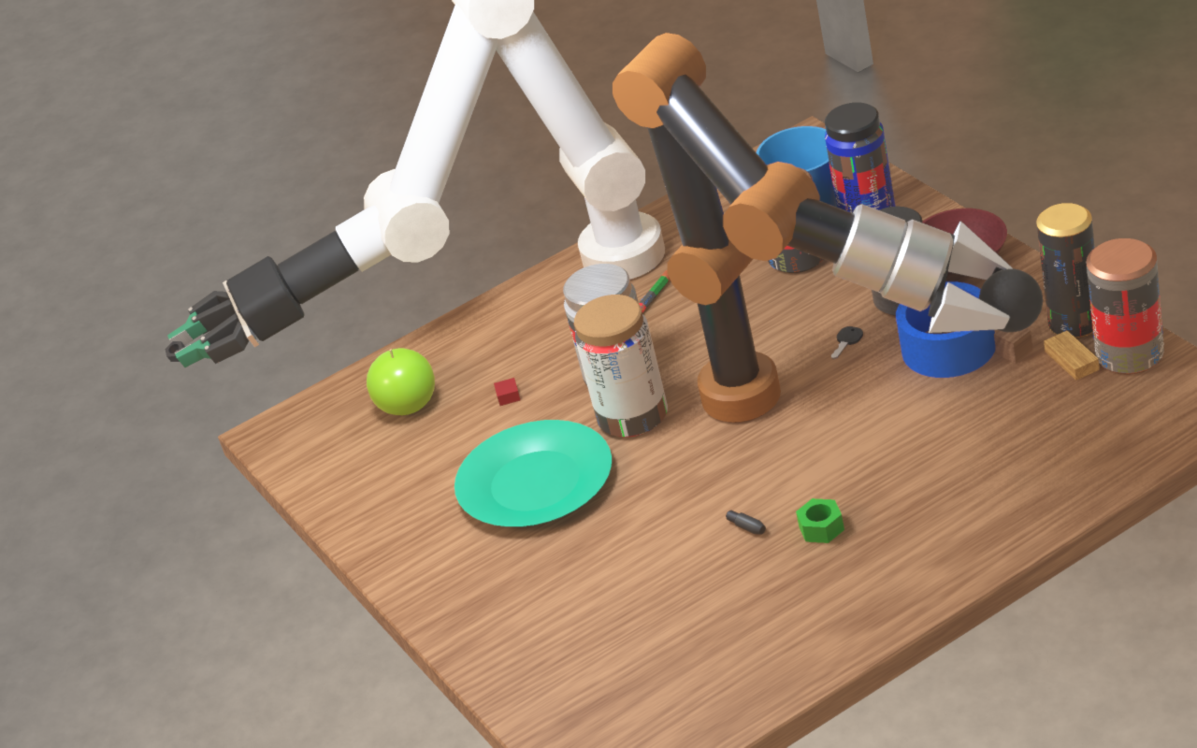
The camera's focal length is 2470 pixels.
(1) Distance, the nut at (819, 513) to the jar at (858, 157)?
Solution: around 0.46 m
(2) What's the camera's distance to the nut at (819, 513)?
Solution: around 2.32 m
(3) Which has the lower depth value, the spot at pixel (318, 299) or the jar at (858, 157)?
Solution: the jar at (858, 157)
(4) Give me the depth of the can at (1125, 306).
Solution: around 2.35 m
(5) Check which of the spot at pixel (225, 133) and the block at (1014, 344) is farther from the camera.
Solution: the spot at pixel (225, 133)
(6) What distance is the spot at pixel (54, 701) from the camera at?
Solution: around 3.72 m
